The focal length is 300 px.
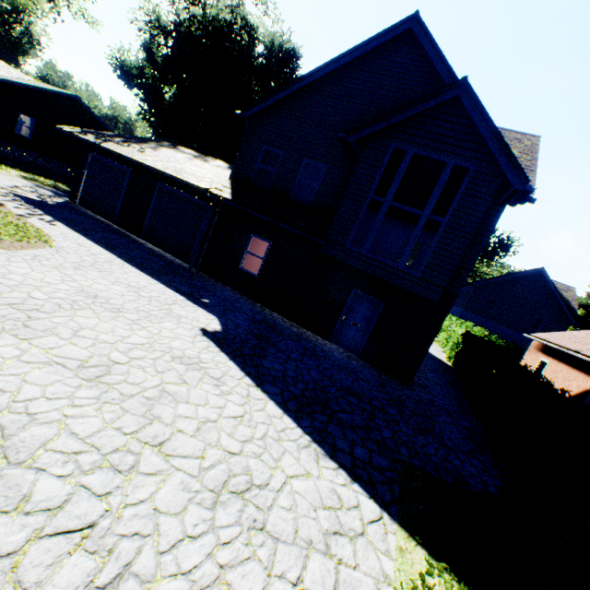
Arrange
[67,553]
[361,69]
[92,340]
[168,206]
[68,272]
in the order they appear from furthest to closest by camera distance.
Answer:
[168,206], [361,69], [68,272], [92,340], [67,553]

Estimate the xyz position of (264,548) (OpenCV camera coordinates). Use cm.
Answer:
(-32, 264, 308)

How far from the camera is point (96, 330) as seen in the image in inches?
220

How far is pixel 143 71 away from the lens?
37062 mm

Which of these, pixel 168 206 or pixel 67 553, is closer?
pixel 67 553

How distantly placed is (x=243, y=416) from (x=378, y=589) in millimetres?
2769

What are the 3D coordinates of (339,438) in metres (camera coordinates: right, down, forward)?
(0.84, 2.69, 5.54)

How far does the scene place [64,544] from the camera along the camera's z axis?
245 cm

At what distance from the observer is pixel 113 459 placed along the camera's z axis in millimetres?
3318

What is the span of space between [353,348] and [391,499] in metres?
6.68

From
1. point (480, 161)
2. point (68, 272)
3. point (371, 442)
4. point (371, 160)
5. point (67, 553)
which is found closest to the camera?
point (67, 553)

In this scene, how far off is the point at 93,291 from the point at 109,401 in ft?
13.4

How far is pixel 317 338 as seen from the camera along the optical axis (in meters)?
11.1

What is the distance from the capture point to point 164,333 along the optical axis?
660 cm

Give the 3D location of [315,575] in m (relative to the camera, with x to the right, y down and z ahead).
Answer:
(0.21, 2.89, 3.03)

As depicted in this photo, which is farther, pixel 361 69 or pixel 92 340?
pixel 361 69

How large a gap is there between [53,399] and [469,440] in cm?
924

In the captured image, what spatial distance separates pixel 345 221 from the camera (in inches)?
390

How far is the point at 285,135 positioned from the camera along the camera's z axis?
11.9 metres

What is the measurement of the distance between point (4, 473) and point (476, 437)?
9.91 metres

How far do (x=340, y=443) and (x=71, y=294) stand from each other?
21.3ft

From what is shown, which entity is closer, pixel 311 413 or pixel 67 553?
pixel 67 553

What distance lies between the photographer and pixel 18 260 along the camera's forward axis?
23.1ft
